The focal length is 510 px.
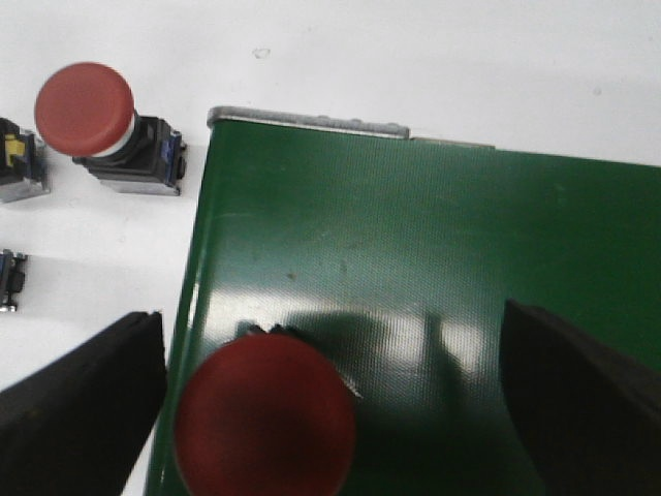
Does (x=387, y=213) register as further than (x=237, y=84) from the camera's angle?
No

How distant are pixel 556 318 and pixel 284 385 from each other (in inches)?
2.21

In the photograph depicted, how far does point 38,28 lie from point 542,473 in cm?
32.3

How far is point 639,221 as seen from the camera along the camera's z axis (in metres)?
0.185

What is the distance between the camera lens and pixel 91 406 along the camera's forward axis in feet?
0.259

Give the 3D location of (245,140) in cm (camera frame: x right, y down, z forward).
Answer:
(-3.3, -3.3, 19.6)

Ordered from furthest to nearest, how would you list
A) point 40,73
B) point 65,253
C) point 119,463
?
point 40,73 → point 65,253 → point 119,463

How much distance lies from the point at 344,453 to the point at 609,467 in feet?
0.166

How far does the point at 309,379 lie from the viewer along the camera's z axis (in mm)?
109

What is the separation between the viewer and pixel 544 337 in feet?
0.311

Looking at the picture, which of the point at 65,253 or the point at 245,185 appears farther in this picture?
the point at 65,253

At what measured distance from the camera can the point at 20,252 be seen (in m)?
0.256

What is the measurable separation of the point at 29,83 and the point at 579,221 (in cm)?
28.5

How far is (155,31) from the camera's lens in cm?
28.6

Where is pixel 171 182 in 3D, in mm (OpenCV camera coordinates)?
(-79, -21, 250)

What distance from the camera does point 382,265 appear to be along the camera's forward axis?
0.186 metres

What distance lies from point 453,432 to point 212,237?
11.0cm

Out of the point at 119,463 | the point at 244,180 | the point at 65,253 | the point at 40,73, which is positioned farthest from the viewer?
the point at 40,73

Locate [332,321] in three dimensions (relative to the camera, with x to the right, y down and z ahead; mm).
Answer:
(0, 35, 182)

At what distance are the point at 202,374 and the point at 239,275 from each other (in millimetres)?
77

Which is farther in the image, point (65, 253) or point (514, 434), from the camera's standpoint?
point (65, 253)

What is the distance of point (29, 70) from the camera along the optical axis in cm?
28.3

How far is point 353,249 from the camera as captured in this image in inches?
7.36
